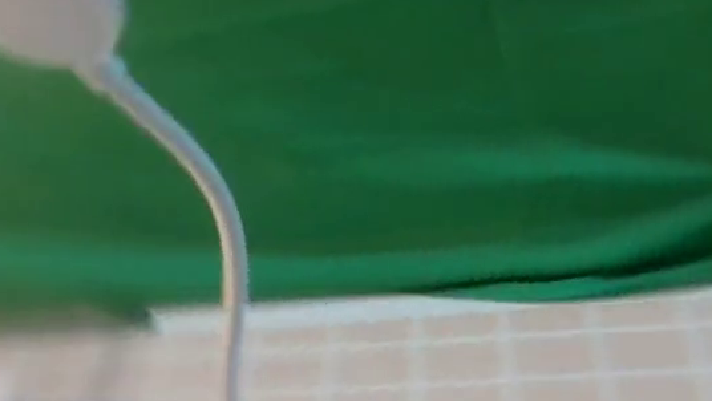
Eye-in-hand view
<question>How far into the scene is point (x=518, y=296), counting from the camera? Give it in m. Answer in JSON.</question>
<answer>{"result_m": 0.695}</answer>
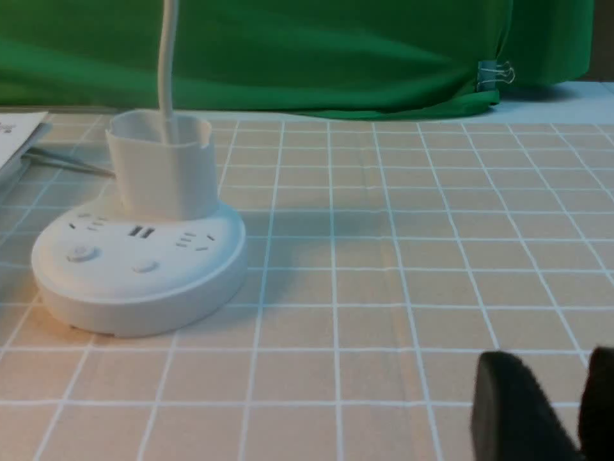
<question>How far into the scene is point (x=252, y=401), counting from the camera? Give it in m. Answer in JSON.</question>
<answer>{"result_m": 0.310}</answer>
